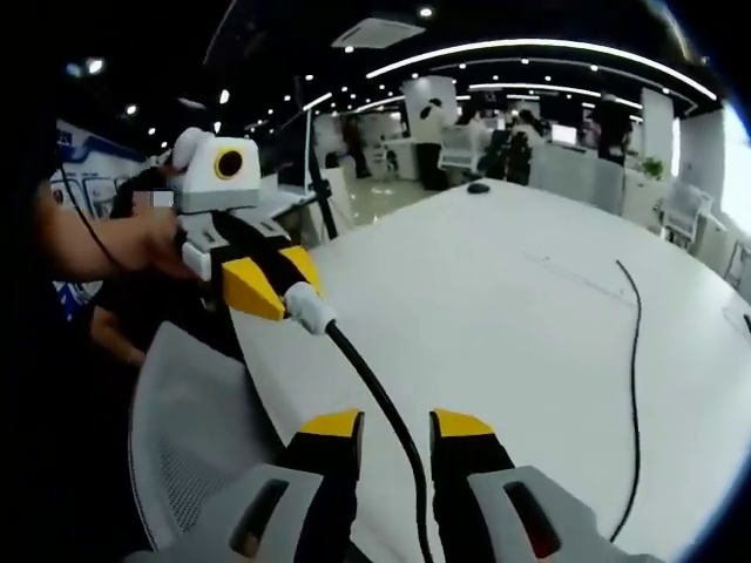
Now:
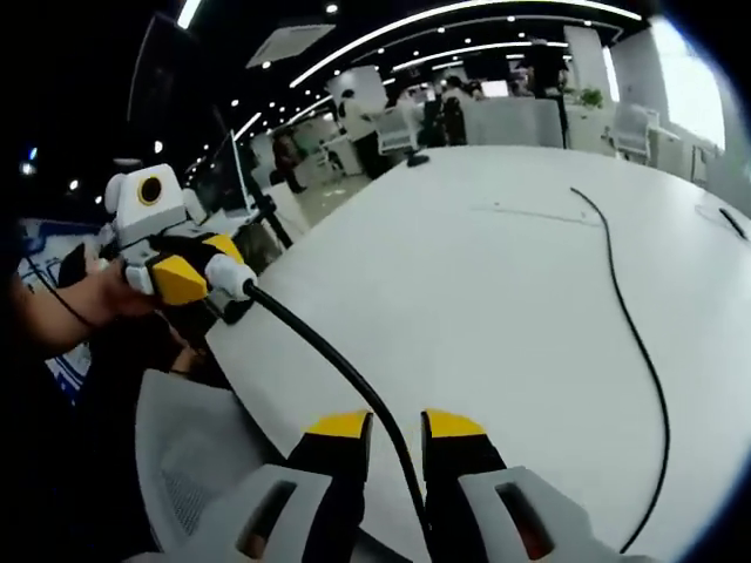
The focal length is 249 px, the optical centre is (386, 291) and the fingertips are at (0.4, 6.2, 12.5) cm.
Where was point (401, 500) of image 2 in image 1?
[386, 499]
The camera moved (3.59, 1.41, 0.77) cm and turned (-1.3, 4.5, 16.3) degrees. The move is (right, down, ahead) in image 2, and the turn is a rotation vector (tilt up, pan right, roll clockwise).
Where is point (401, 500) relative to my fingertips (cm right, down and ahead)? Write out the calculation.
In image 1: (386, 499)
Lens distortion: too large to triangulate
Depth ≈ 17.5 cm
Right of the camera ≈ 1.5 cm
Down from the camera ≈ 19.9 cm
From the fingertips = (right, down, depth) − fingertips = (1.5, 19.9, 17.5) − (0.4, 6.2, 12.5) = (1.1, 13.7, 5.0) cm
Between the fingers? no
